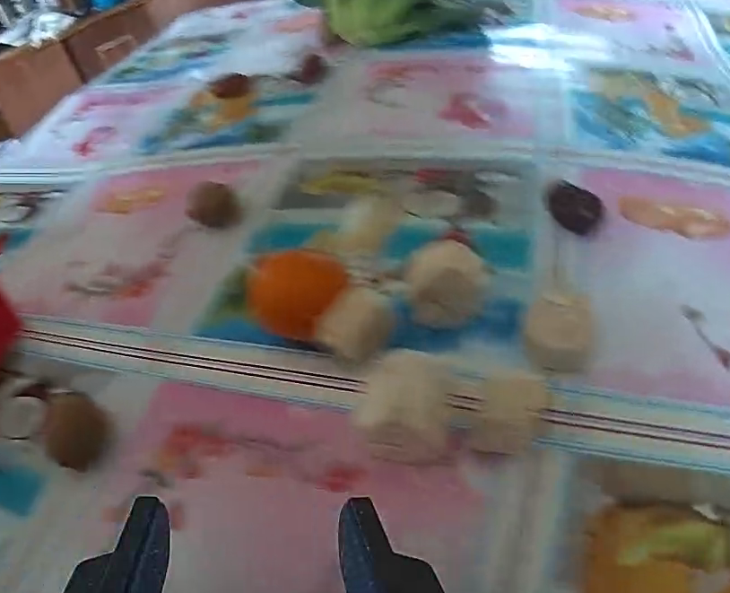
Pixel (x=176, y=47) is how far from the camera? 0.534 m.
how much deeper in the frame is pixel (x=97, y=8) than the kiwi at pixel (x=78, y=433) 1.085 m.
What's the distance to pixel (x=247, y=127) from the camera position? 0.338 m.
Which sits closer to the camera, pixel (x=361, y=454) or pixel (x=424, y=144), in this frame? Pixel (x=361, y=454).
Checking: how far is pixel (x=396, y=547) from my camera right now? 0.134 m.
